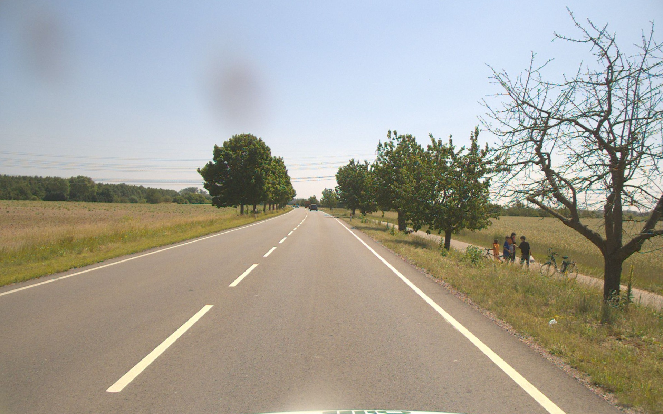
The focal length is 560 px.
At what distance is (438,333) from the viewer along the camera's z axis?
676cm

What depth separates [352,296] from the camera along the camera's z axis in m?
9.48

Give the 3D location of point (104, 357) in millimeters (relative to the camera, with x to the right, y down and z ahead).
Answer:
(-2322, 1461, 5559)

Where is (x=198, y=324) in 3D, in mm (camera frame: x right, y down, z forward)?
(-1761, 1458, 7073)

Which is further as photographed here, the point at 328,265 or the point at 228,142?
the point at 228,142

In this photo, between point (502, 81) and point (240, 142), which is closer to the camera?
point (502, 81)

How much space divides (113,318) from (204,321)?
117cm

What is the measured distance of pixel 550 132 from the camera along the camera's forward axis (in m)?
13.1

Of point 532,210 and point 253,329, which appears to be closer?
point 253,329

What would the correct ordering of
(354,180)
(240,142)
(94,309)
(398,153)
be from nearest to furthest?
(94,309) → (398,153) → (240,142) → (354,180)

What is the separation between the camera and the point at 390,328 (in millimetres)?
7053

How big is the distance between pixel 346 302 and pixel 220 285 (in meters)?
2.85

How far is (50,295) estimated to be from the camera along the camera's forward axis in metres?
9.01

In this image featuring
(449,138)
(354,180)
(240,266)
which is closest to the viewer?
(240,266)

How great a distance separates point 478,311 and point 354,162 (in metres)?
68.2

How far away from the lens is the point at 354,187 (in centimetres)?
7422

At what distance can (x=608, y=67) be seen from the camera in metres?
10.5

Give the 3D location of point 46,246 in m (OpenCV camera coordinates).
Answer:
(-8.59, 1.22, 16.47)

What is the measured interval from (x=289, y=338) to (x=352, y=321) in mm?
1262

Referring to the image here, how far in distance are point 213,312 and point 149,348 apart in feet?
6.53

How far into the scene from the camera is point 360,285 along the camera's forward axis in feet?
35.4

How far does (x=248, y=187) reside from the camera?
227 ft

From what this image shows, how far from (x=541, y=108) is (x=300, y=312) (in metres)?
7.30
